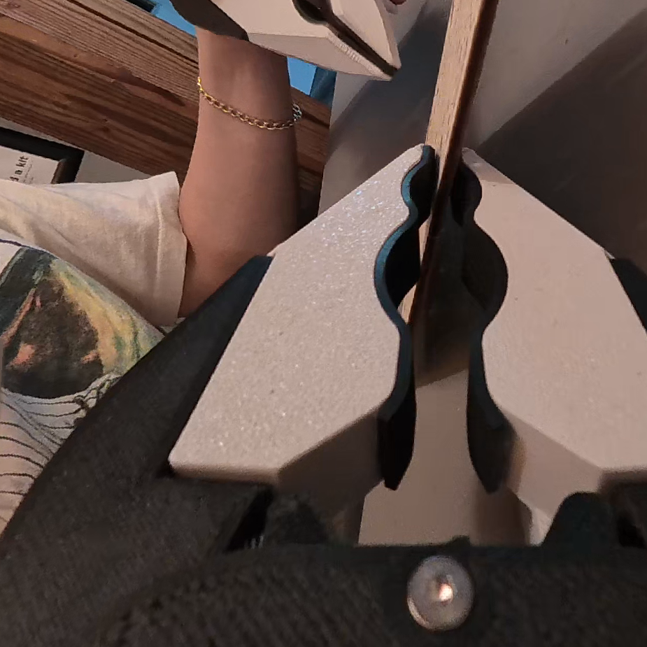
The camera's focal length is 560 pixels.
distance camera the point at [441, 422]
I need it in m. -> Roughly 0.185 metres.
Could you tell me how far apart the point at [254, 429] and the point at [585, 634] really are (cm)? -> About 4.1 centimetres, straight-line.
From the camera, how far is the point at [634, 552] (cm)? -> 5.3 centimetres from the camera.
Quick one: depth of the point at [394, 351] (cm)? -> The camera is 8.0 centimetres from the point at [394, 351].
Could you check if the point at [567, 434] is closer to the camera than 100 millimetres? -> yes
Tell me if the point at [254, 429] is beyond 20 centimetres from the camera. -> no
